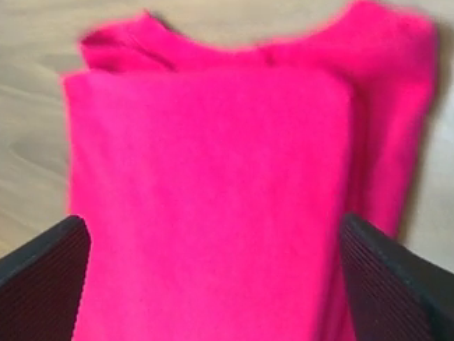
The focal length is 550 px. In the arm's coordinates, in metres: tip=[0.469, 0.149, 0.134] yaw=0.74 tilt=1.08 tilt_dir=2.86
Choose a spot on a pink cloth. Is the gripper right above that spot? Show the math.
Pink cloth: at (220, 165)
Going straight down, the gripper lands at: (400, 197)
Gap right in the image ≈ -0.099 m
Gap up in the image ≈ 0.012 m
Image right, in the arm's axes = (cos(yaw), sin(yaw)) = (cos(0.74), sin(0.74)) = (0.738, 0.674)
Image up, in the arm's axes = (-sin(yaw), cos(yaw)) = (-0.674, 0.738)
Move = gap right · image right + gap up · image up = -0.099 · (0.738, 0.674) + 0.012 · (-0.674, 0.738) = (-0.081, -0.058) m
Goal = tip + move = (0.469, 0.149) + (-0.081, -0.058) = (0.388, 0.091) m
Length of the move = √((-0.081)² + (-0.058)²) = 0.100 m
Lined up (within 0.02 m)? 0.100 ≥ 0.02, so no
